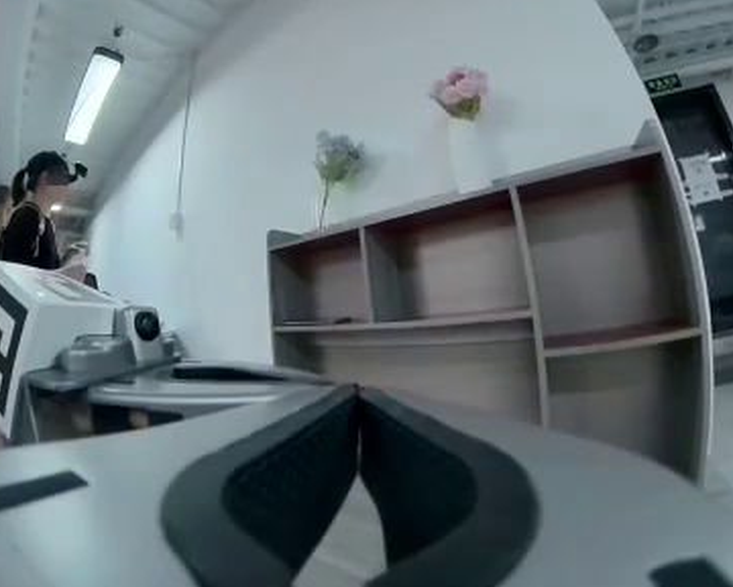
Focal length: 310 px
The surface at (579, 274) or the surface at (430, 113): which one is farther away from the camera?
surface at (430, 113)
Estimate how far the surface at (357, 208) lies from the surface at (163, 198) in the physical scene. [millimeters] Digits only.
1511
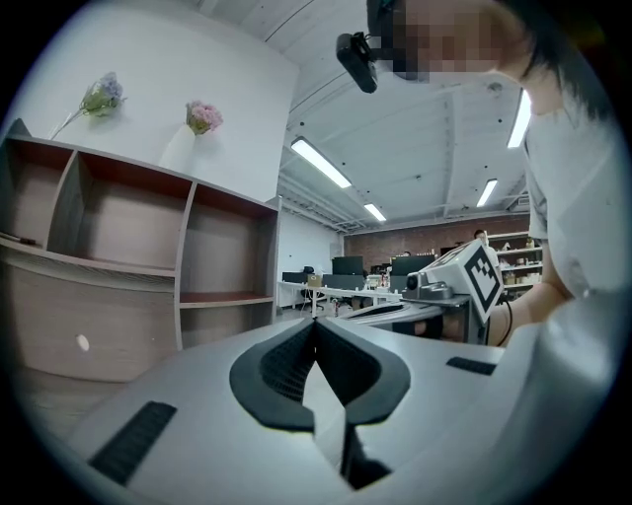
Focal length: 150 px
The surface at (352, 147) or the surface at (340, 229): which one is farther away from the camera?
surface at (340, 229)
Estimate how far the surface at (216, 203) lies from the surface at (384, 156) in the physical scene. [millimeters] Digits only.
2592
